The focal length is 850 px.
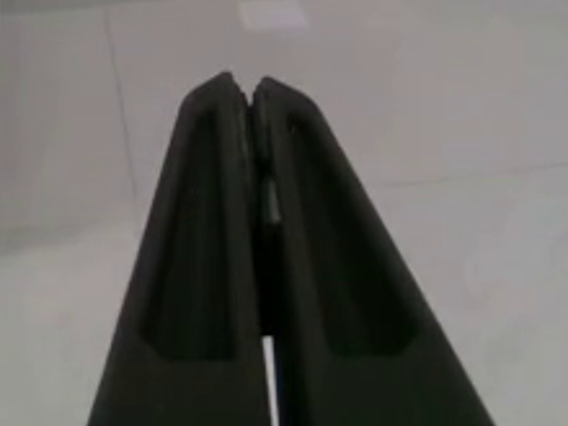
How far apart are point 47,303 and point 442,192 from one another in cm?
46.0

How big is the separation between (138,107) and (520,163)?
0.480 meters

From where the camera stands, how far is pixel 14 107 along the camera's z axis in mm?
1055

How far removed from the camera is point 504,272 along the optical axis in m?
0.927

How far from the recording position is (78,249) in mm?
911

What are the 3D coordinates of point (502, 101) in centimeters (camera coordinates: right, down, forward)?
(28.1, -14.7, 113.3)

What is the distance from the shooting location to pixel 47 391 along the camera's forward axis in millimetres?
799

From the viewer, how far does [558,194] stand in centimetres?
100.9

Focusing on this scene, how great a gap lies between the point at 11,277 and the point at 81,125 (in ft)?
0.796

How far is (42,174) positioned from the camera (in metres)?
0.981

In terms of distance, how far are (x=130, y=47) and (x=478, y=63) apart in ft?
1.599

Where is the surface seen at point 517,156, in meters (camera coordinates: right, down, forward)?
(0.279, -0.071, 1.060)

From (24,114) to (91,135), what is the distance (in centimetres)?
9.8

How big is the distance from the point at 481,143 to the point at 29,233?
1.827 ft

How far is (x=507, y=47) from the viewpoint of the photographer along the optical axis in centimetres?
122.3

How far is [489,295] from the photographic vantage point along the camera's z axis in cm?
90.7

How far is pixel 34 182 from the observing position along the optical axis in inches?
38.36

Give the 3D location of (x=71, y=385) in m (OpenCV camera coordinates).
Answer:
(-0.202, 0.163, 0.802)
